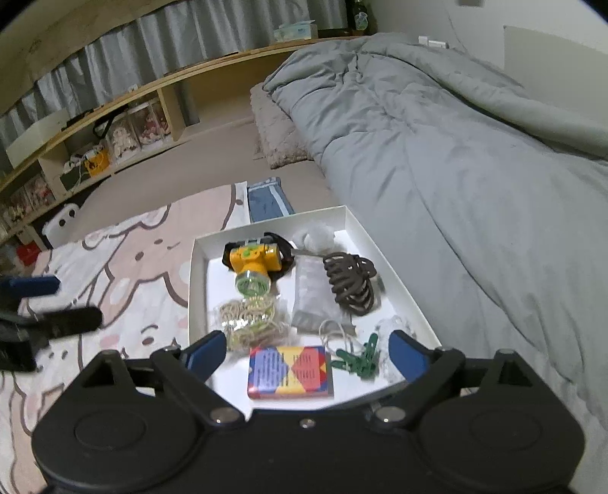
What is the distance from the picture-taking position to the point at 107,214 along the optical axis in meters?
0.72

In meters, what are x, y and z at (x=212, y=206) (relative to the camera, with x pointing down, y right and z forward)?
(-0.126, -0.217, 0.589)

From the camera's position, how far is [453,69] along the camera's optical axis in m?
0.49

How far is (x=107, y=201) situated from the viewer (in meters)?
0.79

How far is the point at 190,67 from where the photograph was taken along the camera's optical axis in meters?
0.83

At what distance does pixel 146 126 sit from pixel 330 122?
2.984 ft

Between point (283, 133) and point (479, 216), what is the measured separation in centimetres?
61.8

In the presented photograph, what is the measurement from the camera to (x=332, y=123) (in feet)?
1.93

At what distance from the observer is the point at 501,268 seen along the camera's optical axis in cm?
23.4

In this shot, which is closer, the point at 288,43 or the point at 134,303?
the point at 134,303

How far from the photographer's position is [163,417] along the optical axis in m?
0.05

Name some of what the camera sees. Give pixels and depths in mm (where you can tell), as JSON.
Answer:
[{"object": "wooden shelf", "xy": [114, 106], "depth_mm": 794}, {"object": "pink cartoon blanket", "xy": [125, 273], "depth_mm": 494}, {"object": "clear packet", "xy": [314, 294]}, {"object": "grey duvet", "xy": [456, 152], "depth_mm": 347}, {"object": "colourful card box", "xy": [290, 372], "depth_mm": 296}, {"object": "blue cloth", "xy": [266, 201], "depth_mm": 580}]

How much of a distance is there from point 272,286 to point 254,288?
38 millimetres

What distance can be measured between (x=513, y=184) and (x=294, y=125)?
2.040 ft

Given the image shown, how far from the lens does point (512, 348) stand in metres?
0.21

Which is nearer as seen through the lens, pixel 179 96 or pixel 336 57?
pixel 336 57

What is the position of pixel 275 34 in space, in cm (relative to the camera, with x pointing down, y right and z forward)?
(-99.1, -15.3, 91.6)

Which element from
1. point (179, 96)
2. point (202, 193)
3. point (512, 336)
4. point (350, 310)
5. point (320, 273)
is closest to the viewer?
point (512, 336)
